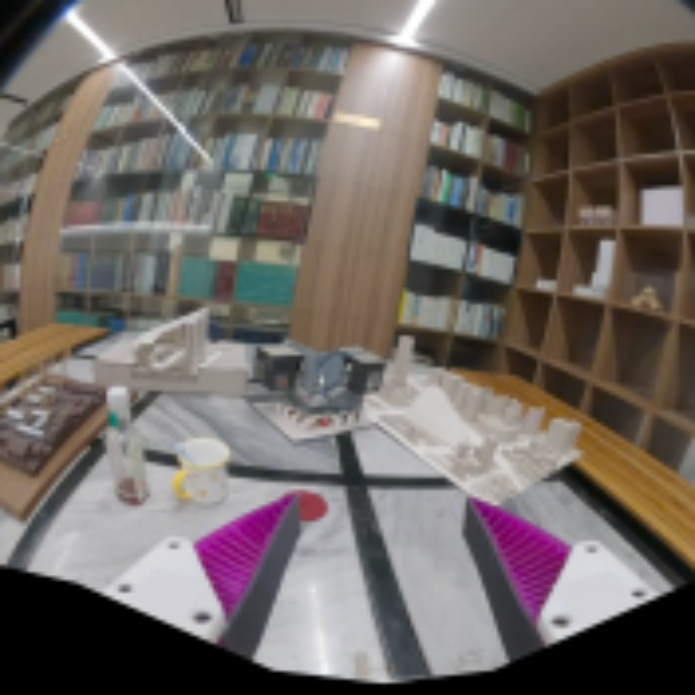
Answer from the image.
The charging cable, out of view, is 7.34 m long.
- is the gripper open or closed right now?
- Open
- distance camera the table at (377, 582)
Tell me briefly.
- The distance between the lens and the table at (377, 582) is 0.42 m.
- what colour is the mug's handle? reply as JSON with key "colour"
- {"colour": "yellow"}
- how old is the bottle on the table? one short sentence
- I can't tell the bottle's age from a photo.
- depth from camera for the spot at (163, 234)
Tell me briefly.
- From the lens, the spot at (163, 234) is about 2.23 m away.
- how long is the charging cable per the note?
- 7.34 m
